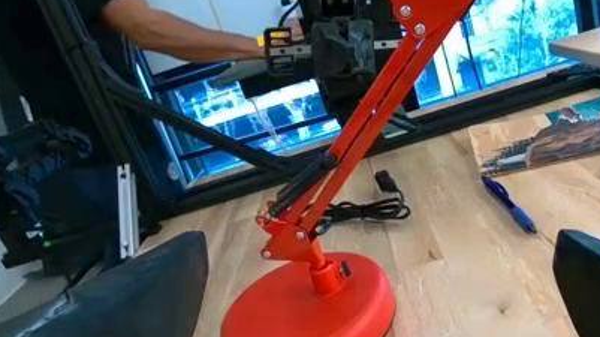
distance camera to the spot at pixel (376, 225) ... 0.537 m
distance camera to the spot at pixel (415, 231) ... 0.494 m
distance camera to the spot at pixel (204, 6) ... 3.055 m
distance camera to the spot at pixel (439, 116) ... 0.795 m
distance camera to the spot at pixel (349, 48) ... 0.503 m
